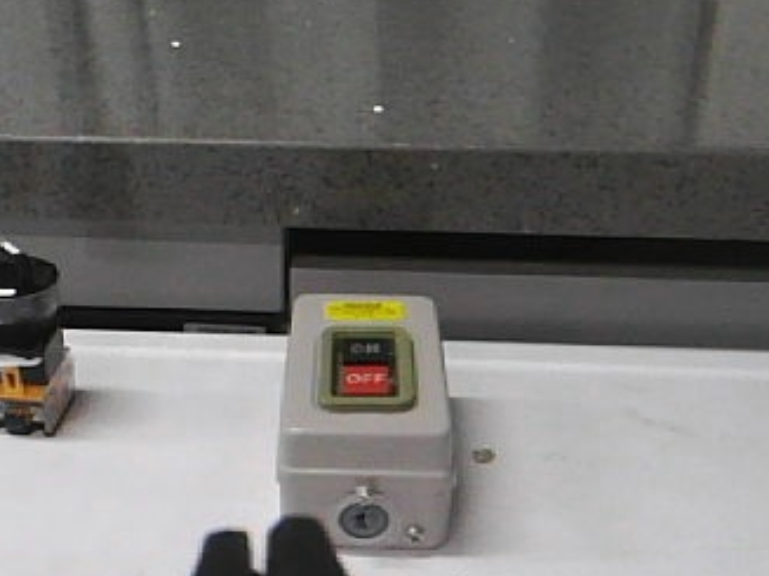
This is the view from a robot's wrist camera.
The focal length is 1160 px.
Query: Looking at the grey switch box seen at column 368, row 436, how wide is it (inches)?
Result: roughly 2.2 inches
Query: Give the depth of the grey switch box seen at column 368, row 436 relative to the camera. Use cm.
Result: roughly 37.5 centimetres
